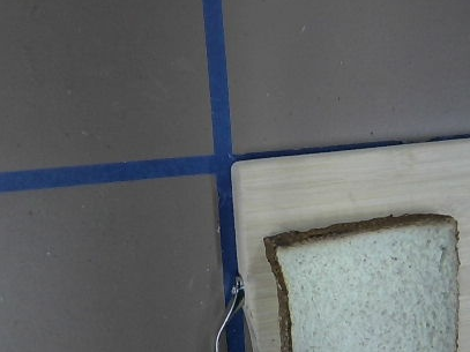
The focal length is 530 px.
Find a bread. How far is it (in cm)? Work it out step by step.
Location: (368, 331)
Edge pixels: (281, 350), (457, 328)
Span in the image = sqrt((457 - 281)**2 + (350 - 328)**2) = 177 px
Physical span ~ 10.3 cm
Depth = focal length * physical span / span in the image = 530 * 10.3 / 177 = 30.8 cm
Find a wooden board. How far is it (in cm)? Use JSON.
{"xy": [378, 181], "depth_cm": 29.7}
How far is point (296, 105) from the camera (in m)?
0.29
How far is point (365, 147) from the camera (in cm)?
30.7
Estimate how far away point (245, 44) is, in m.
0.28
